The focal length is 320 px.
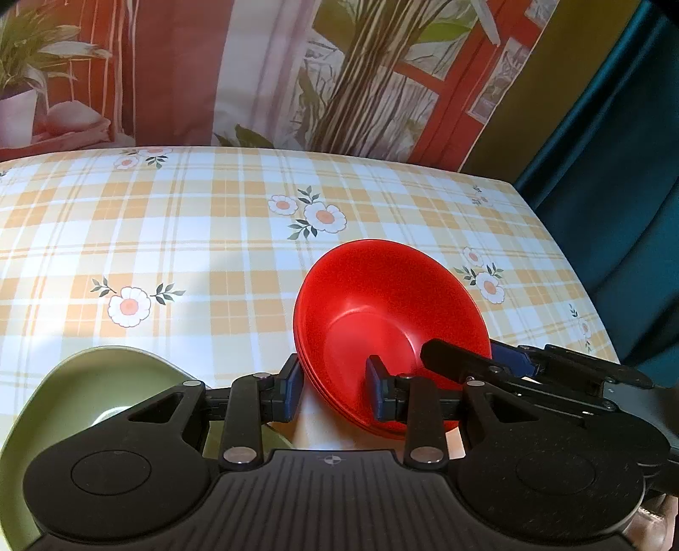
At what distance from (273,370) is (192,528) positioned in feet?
0.47

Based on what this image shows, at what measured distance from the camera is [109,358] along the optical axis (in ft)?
0.37

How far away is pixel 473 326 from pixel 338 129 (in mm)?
320

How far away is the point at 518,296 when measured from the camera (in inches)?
11.27

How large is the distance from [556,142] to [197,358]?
703 mm

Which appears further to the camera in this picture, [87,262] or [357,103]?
[357,103]

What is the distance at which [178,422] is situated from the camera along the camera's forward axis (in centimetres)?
6.6

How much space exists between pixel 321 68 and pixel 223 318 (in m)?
0.30

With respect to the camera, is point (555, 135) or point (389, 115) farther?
point (555, 135)

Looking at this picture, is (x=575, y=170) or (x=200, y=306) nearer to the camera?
(x=200, y=306)

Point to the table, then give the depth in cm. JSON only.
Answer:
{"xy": [211, 237], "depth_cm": 21.9}

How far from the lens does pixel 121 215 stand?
0.20 metres

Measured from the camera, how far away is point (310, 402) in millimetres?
172

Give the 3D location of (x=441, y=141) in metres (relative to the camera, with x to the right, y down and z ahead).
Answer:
(0.163, -0.209, 0.407)

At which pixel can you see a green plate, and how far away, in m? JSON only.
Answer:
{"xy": [85, 381], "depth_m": 0.111}

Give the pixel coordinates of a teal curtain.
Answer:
(615,169)

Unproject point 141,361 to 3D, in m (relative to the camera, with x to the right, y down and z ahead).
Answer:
(-0.085, 0.035, 0.120)

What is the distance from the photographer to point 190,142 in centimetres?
35.3

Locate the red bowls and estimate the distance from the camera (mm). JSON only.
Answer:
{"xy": [391, 326], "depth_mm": 194}

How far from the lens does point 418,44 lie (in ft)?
0.93

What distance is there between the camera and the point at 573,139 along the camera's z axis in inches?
17.00
